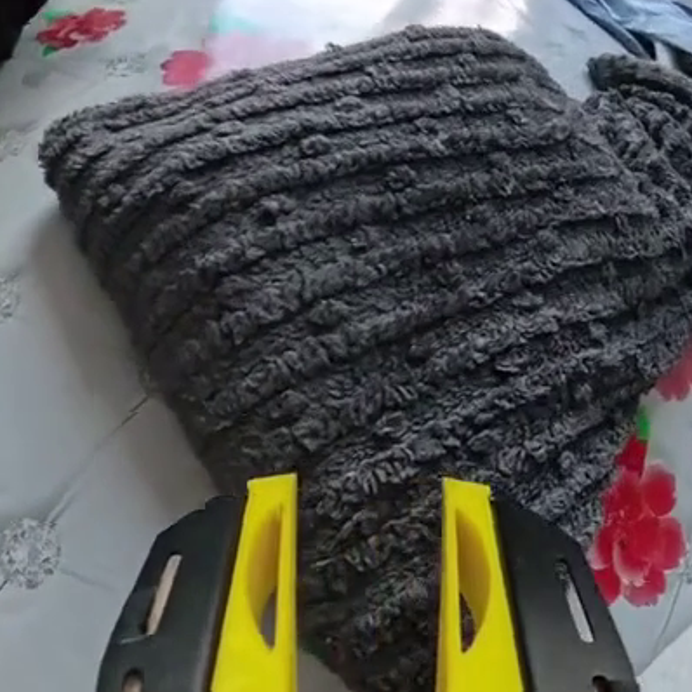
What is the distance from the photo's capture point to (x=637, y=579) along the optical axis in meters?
0.320

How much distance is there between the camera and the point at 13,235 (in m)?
0.329

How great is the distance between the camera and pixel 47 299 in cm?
31.3

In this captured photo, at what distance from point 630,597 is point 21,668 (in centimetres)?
44.1

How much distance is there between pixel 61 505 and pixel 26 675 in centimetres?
10.6

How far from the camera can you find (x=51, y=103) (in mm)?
397

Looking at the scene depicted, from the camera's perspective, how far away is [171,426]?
0.294 metres

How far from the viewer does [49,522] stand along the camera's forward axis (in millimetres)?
251

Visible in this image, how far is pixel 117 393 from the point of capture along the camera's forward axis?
0.296 metres

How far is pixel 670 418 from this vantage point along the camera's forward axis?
15.90 inches

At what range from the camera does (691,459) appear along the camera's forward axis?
39.1 cm

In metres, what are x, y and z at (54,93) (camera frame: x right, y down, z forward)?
(-0.274, -0.258, 0.404)

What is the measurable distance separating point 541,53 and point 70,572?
821 millimetres

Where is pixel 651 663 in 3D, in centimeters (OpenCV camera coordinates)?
(24.1, 23.3, 27.5)

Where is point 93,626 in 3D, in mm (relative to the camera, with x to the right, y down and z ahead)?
(-152, 152, 229)
